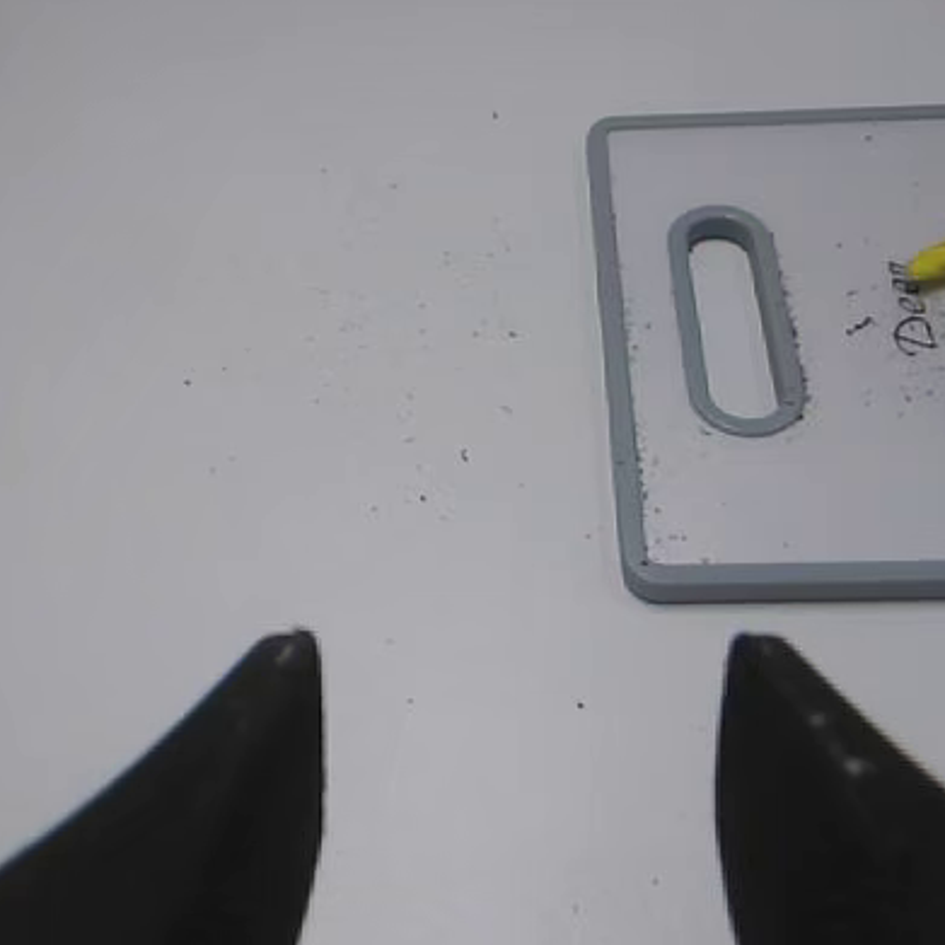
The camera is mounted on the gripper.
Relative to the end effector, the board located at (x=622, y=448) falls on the right.
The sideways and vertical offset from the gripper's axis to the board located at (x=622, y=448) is 3.8 centimeters right and 8.0 centimeters down.
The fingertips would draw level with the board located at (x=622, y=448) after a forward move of 27.0 centimeters.
